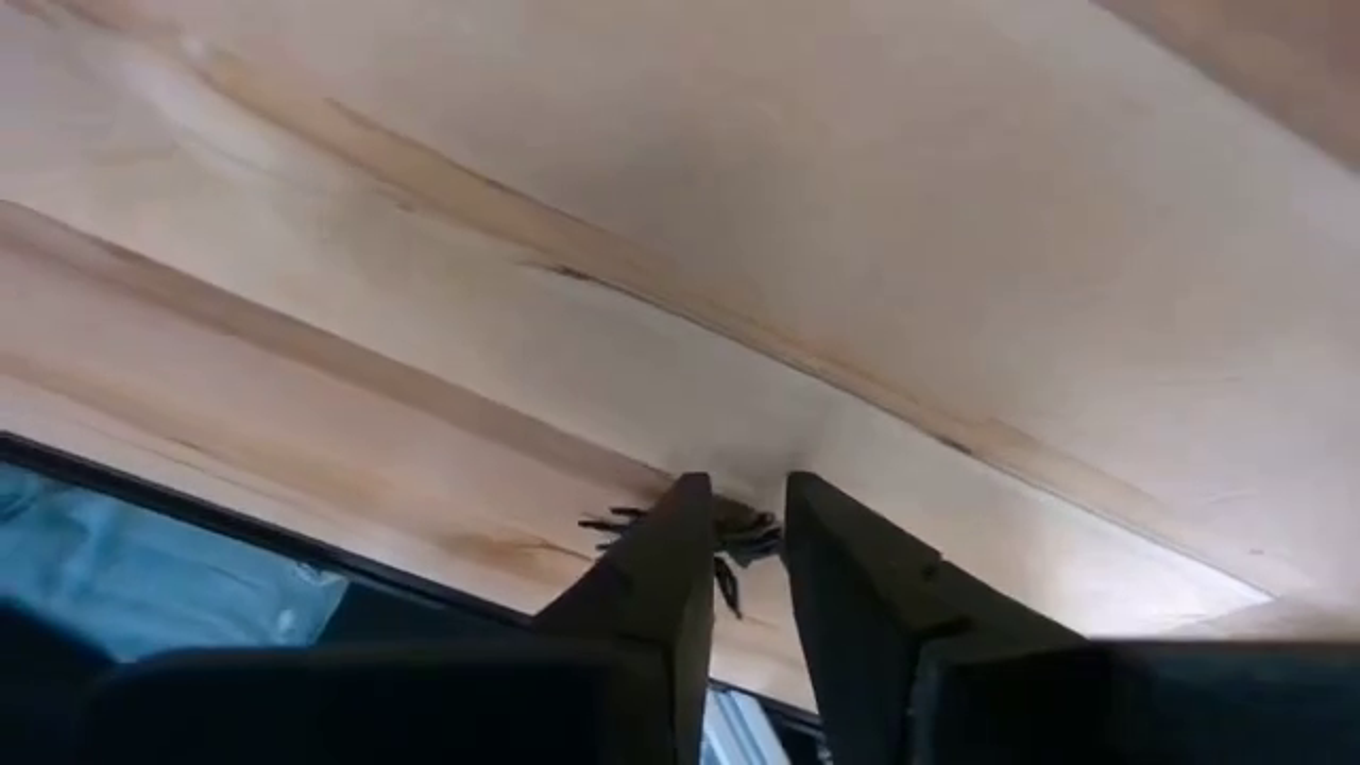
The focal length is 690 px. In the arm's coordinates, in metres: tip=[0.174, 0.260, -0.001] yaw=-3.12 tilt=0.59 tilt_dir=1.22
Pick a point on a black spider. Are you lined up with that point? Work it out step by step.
Black spider: pixel (738, 538)
Going straight down, the gripper lands at: (765, 476)
Offset right in the picture ≈ -0.003 m
Offset up in the picture ≈ -0.022 m
Picture right, in the arm's axes = (cos(yaw), sin(yaw)) = (cos(-3.12), sin(-3.12)) = (-1.000, -0.022)
Picture up, in the arm's axes = (-sin(yaw), cos(yaw)) = (0.022, -1.000)
Move = offset right · picture right + offset up · picture up = -0.003 · (-1.000, -0.022) + (-0.022) · (0.022, -1.000) = (0.003, 0.022) m
New position = tip + move = (0.174, 0.260) + (0.003, 0.022) = (0.177, 0.282) m
Distance to move = √(0.003² + 0.022²) = 0.022 m
Lined up (within 0.02 m)? 0.022 ≥ 0.02, so no
